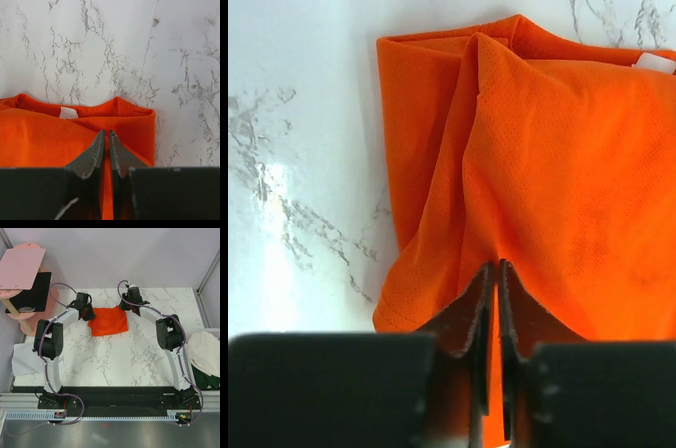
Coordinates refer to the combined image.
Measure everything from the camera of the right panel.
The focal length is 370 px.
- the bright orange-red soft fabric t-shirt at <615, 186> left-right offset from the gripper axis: right: 52 mm
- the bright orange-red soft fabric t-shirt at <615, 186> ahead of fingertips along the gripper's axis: 33 mm
